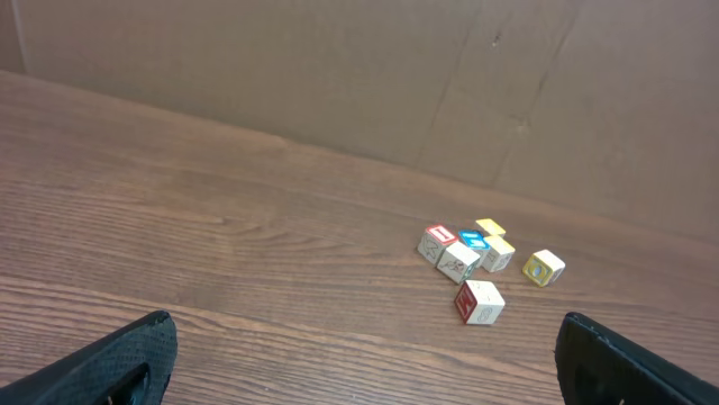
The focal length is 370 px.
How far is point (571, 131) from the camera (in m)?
0.613
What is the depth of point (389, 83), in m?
0.573
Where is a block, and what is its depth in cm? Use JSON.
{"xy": [478, 302], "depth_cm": 33.4}
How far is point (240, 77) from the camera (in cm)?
57.0
